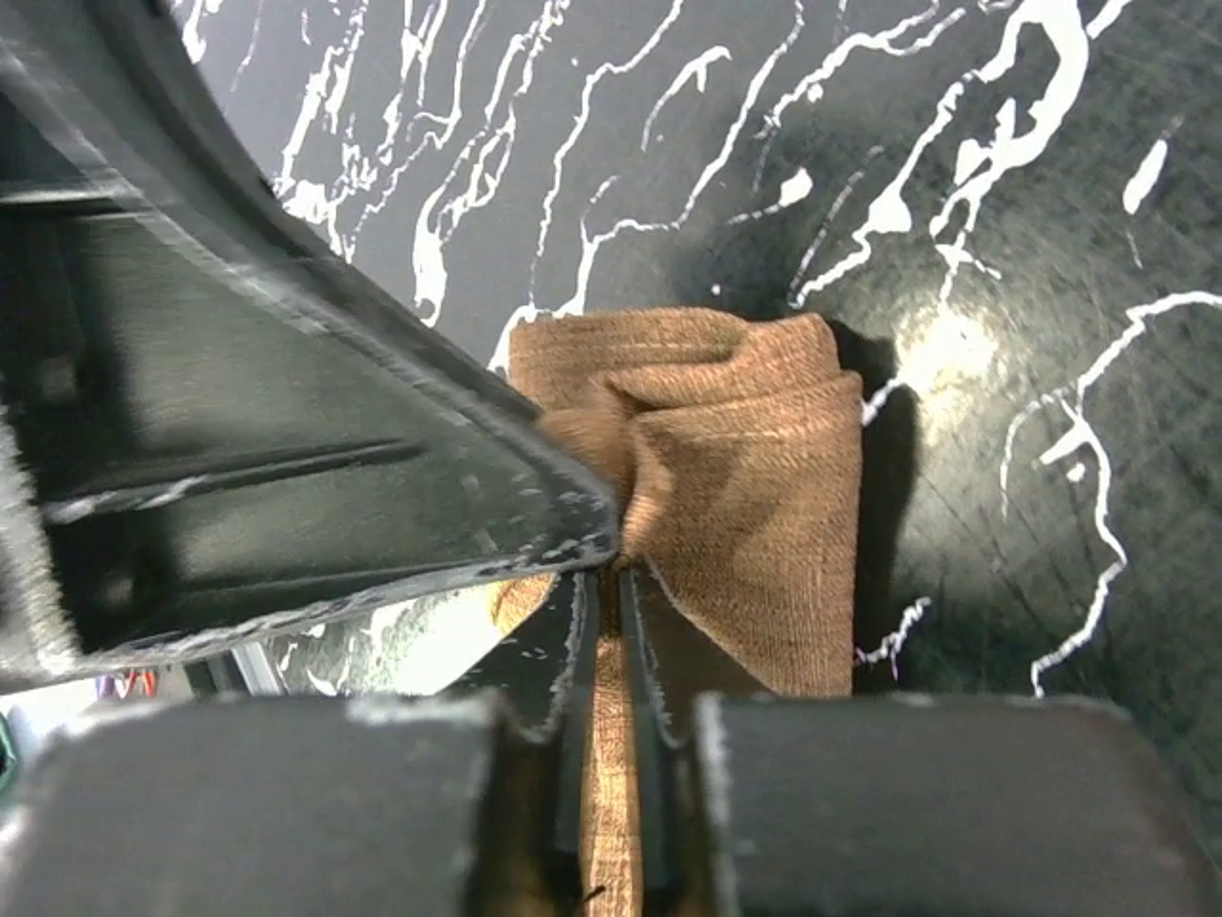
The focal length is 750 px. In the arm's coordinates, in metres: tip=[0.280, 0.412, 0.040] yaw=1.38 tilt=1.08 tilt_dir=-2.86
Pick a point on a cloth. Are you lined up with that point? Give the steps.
Cloth: pixel (718, 419)
Where the gripper would land if it went straight down: (609, 564)
Error right in the picture ≈ 0.027 m
Error up in the picture ≈ 0.027 m
Picture right, in the arm's axes = (cos(yaw), sin(yaw)) = (cos(1.38), sin(1.38)) = (0.190, 0.982)
Picture up, in the arm's axes = (-sin(yaw), cos(yaw)) = (-0.982, 0.190)
Move = error right × picture right + error up × picture up = 0.027 × (0.190, 0.982) + 0.027 × (-0.982, 0.190) = (-0.021, 0.032) m
New position = tip + move = (0.280, 0.412) + (-0.021, 0.032) = (0.259, 0.444) m
Distance to move = √((-0.021)² + 0.032²) = 0.038 m
Lined up (within 0.02 m)? 0.038 ≥ 0.02, so no
